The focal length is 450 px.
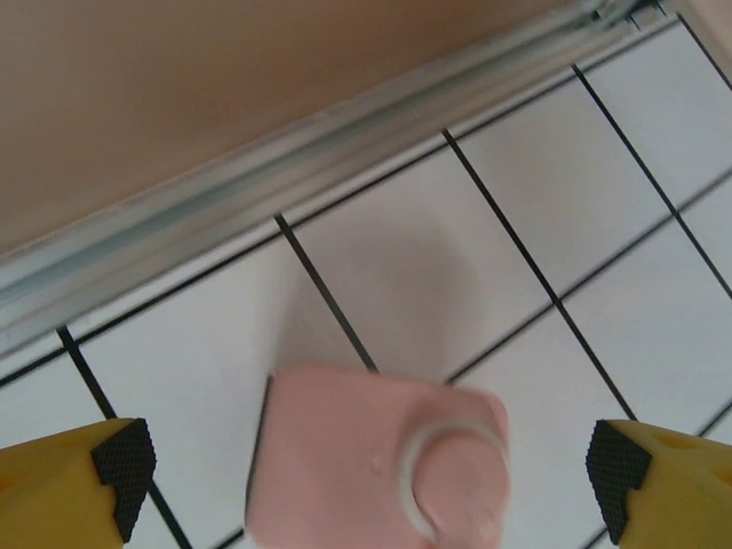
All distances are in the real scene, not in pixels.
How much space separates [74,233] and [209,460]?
104 millimetres

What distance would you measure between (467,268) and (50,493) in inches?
7.45

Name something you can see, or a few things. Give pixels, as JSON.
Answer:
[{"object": "white ring", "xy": [408, 485]}, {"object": "pink side wall", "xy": [217, 86]}]

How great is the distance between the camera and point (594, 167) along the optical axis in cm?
25.4

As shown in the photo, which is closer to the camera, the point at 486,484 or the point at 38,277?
the point at 486,484

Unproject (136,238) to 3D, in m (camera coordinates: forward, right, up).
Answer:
(0.185, -0.093, 0.016)

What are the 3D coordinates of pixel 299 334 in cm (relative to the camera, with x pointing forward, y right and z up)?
(19.9, -2.8, -2.5)

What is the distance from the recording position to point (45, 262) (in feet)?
0.57

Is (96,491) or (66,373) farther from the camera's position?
(66,373)

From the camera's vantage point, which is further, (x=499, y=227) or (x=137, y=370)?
(x=499, y=227)

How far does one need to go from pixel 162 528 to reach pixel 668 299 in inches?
10.62

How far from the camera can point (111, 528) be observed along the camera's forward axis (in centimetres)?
8.1

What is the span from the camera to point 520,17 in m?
0.26

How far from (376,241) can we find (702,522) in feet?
0.55

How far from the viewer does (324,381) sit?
5.58 inches

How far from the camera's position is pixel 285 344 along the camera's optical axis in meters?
0.20

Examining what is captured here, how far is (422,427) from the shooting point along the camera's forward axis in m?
0.14

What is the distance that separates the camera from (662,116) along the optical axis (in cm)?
27.4
